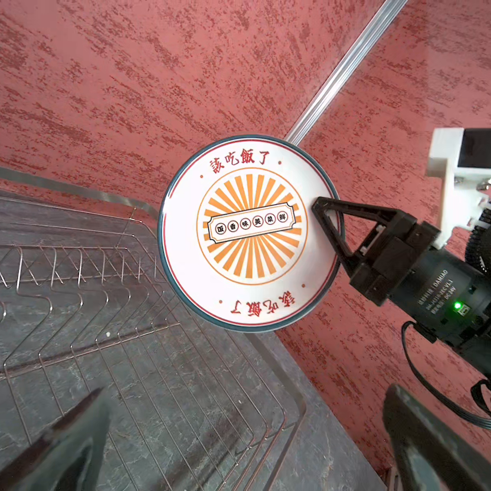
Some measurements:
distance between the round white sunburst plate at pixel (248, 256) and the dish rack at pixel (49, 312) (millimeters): 261
